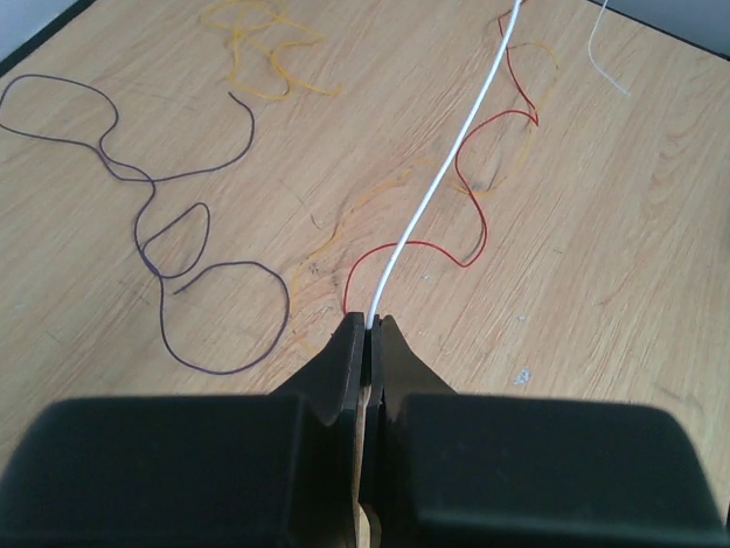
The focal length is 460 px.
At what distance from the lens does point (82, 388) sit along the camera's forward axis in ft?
1.065

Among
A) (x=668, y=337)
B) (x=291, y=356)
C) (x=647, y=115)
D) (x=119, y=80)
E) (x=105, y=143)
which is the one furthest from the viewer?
(x=647, y=115)

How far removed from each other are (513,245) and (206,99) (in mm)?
313

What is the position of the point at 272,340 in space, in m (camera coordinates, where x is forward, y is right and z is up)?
(0.348, -0.070, -0.051)

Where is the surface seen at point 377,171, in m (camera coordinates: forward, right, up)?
(0.412, 0.012, 0.093)

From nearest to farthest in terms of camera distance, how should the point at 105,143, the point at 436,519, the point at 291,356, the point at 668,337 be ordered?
the point at 436,519
the point at 291,356
the point at 668,337
the point at 105,143

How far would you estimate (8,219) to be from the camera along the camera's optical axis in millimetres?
370

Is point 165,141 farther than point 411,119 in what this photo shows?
No

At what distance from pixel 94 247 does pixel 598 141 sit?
0.466 meters

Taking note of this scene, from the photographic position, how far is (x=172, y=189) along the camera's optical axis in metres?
0.391

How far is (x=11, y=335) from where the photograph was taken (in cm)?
33.5

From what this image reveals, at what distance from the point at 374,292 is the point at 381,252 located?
3.6 centimetres

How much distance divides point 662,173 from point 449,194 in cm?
21.4

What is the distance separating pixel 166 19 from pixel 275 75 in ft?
0.439

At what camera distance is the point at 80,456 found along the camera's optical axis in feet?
0.105

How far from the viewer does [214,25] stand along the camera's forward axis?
1.527 feet

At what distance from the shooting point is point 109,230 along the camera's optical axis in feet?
1.221

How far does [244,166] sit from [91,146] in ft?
0.442

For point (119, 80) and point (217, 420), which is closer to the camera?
point (217, 420)

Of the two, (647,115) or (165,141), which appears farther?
(647,115)

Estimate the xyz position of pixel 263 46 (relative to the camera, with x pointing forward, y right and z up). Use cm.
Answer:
(45.9, -10.3, 23.0)

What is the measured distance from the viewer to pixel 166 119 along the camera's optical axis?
0.417m

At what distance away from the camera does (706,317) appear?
381mm
